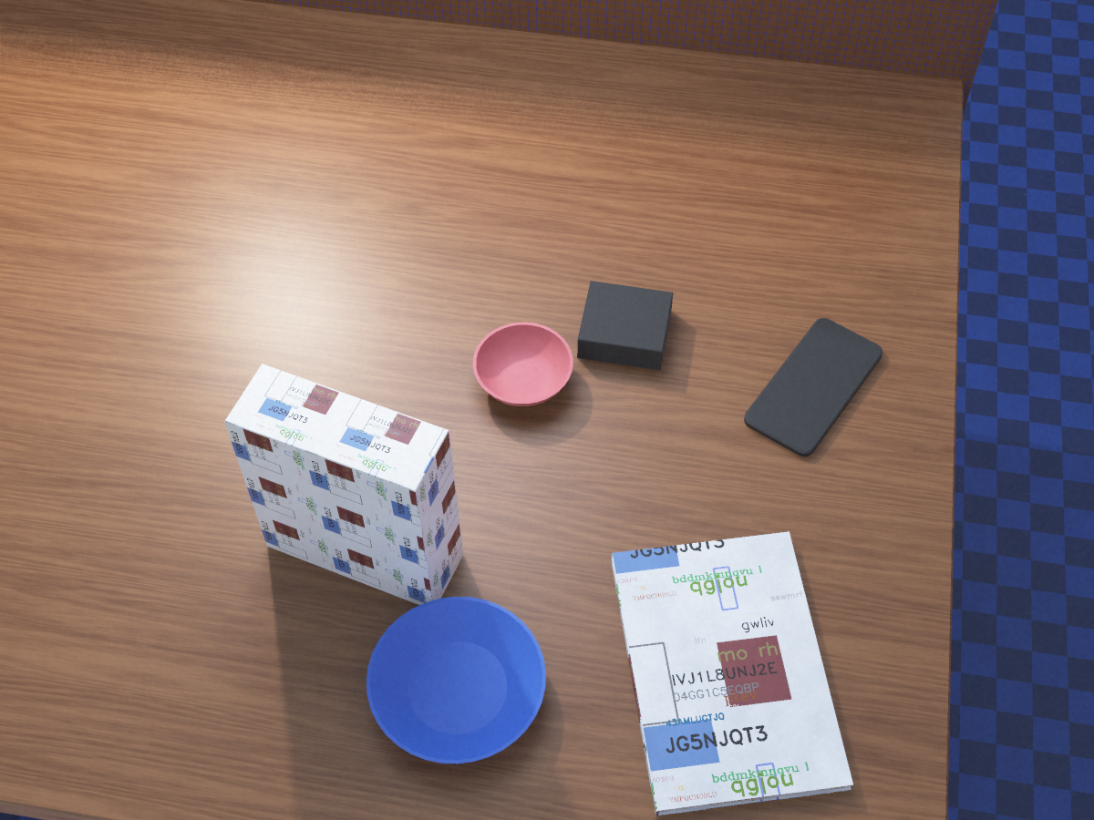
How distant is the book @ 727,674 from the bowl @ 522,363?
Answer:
0.36 m
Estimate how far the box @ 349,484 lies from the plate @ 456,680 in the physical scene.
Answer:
0.21 m
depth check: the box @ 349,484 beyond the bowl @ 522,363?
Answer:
no
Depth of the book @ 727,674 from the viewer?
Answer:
1.23 m
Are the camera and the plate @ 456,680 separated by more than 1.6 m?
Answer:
no
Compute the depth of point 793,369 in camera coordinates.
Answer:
1.40 m
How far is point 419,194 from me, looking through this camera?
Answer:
1.54 m
